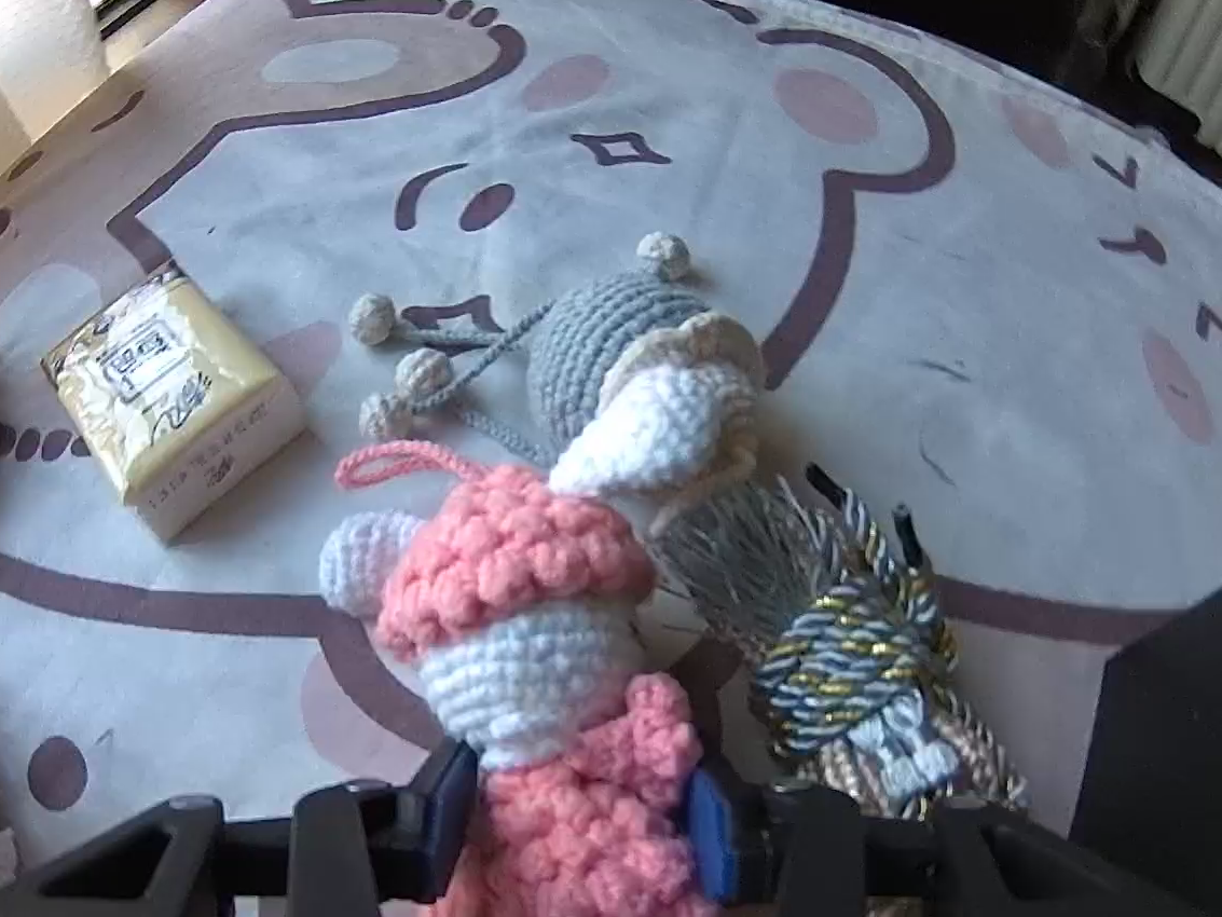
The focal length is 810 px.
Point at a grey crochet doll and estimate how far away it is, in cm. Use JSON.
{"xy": [604, 346], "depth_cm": 16.7}
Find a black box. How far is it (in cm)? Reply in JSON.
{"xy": [1181, 724], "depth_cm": 13.5}
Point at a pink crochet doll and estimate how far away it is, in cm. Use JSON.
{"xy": [545, 648], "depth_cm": 12.5}
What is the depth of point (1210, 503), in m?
0.21
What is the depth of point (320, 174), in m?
0.26
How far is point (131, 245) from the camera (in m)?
0.25
